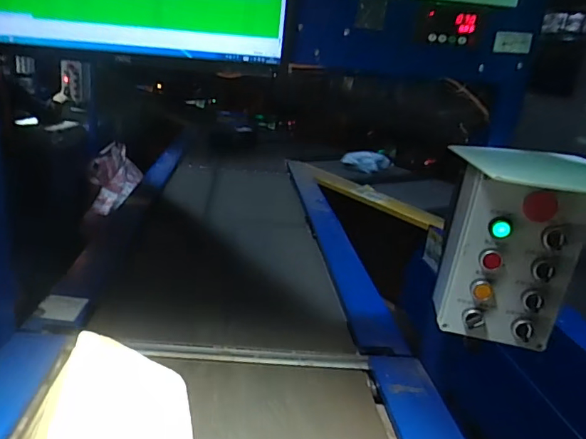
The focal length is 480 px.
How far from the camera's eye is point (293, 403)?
885mm

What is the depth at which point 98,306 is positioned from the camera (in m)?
1.079

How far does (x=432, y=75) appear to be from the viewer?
82.5cm

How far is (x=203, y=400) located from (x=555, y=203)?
0.639m

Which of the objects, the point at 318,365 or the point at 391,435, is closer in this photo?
the point at 391,435

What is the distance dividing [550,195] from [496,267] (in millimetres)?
115

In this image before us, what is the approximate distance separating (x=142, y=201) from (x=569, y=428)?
144.5 centimetres

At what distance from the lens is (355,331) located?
1130 millimetres

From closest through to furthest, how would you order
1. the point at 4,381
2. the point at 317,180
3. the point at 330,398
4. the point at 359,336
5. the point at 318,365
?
the point at 4,381
the point at 330,398
the point at 318,365
the point at 359,336
the point at 317,180

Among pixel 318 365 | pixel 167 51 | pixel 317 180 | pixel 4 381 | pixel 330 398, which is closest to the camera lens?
pixel 167 51

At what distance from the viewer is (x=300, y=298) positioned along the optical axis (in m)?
1.237

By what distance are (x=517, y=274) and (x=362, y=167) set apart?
7.332ft

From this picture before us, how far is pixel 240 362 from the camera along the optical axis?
98.4 centimetres

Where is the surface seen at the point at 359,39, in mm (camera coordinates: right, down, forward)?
(103, -285, 768)

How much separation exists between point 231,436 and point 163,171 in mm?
1674

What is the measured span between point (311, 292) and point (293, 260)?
0.204 metres

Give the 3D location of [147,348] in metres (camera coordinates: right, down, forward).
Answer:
(-0.312, 0.276, 0.993)

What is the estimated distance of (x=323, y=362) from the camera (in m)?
1.026

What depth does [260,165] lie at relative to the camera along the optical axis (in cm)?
271.5

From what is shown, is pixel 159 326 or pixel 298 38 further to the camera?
pixel 159 326

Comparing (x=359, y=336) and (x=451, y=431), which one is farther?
(x=359, y=336)

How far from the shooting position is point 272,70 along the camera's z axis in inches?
28.61

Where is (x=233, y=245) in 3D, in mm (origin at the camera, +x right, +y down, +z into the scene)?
(-192, 85, 1510)
